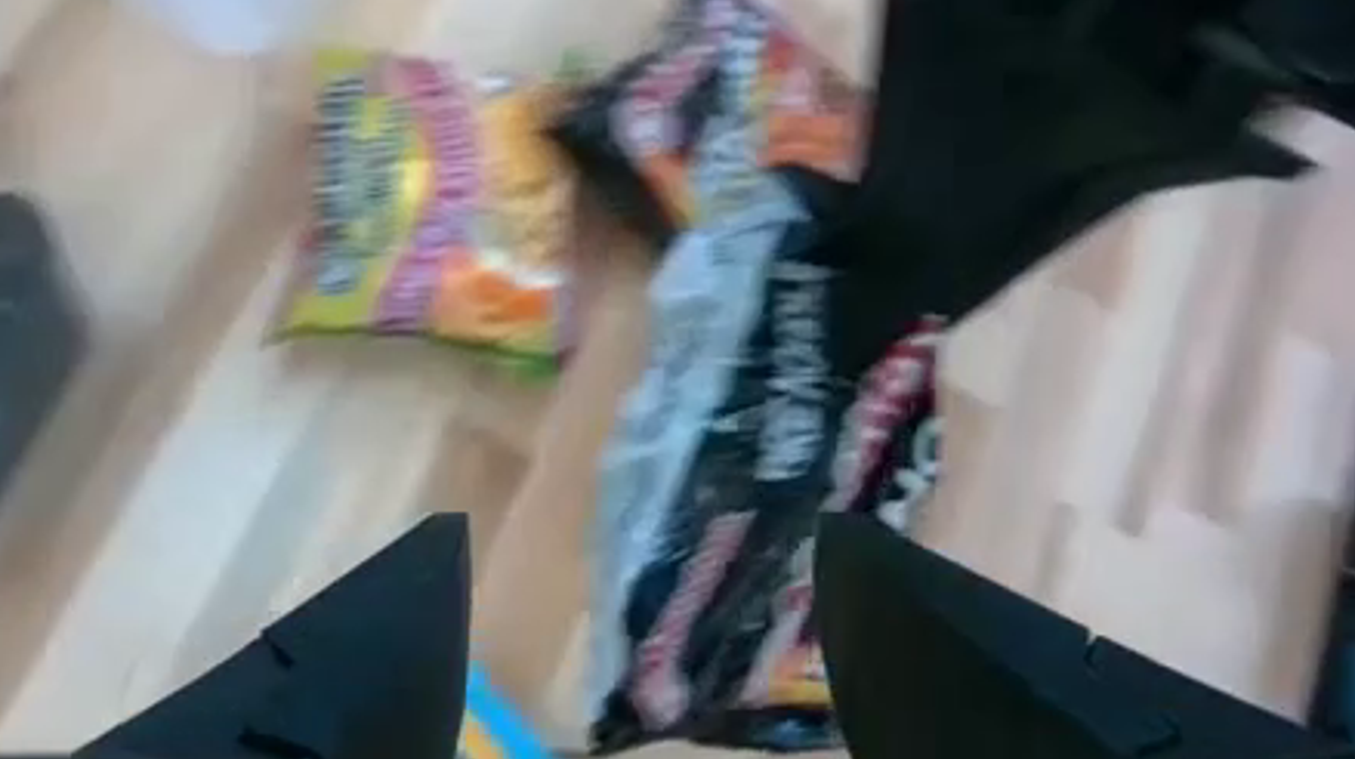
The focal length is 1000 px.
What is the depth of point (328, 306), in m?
0.37
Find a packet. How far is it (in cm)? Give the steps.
Position in the image: (433, 263)
Edges: (317, 191), (568, 224)
Size in pixels = sqrt((568 - 317)**2 + (224 - 191)**2) = 253 px
Physical size ~ 9.8 cm
Depth = focal length * physical size / size in pixels = 1000 * 9.8 / 253 = 38.7 cm
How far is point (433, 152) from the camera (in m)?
0.39
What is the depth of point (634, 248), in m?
0.44
